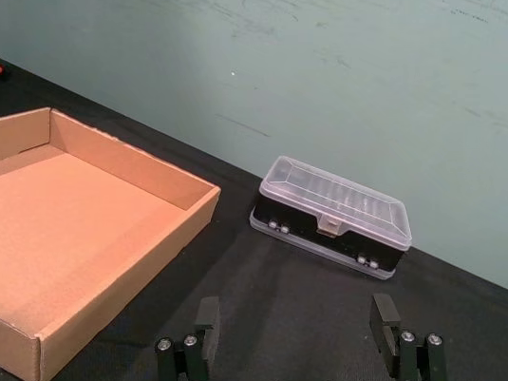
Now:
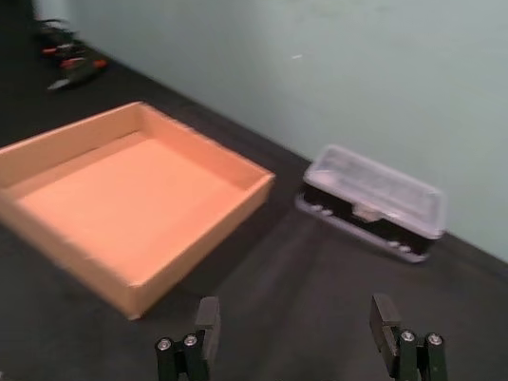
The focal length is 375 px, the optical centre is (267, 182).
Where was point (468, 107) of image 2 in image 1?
[406, 122]
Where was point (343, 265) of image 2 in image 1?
[310, 288]
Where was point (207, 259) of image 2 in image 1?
[145, 294]
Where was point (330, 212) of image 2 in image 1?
[287, 229]
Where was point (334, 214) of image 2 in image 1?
[292, 231]
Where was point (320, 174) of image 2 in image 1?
[276, 185]
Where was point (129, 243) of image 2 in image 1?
[33, 280]
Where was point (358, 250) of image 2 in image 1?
[323, 270]
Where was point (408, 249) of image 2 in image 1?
[377, 265]
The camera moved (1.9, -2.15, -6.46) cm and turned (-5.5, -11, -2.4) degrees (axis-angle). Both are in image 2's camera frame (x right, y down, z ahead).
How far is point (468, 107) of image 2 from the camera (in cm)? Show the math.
Same point in image 1: (406, 122)
Lens distortion: small
Without the rotation = (406, 122) rotated by (5.5, 11, 2.4) degrees = (503, 85)
Shift in x = 503 - 468 = 35 px
Pixels from centre = 503 - 267 = 236 px
Depth = (focal length * move right - pixels from centre * move ahead) / shift = (375 * 1.9 - 236 * (-6.46)) / 35 = (712.5 - (-1524.56)) / 35 = 2237.06 / 35 = 63.9 cm
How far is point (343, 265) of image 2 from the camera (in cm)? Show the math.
Same point in image 1: (310, 288)
Lens distortion: small
Without the rotation = (310, 288) rotated by (5.5, 11, 2.4) degrees = (380, 257)
Shift in x = 380 - 343 = 37 px
Pixels from centre = 380 - 267 = 113 px
Depth = (focal length * move right - pixels from centre * move ahead) / shift = (375 * 1.9 - 113 * (-6.46)) / 37 = (712.5 - (-729.98)) / 37 = 1442.48 / 37 = 39.0 cm
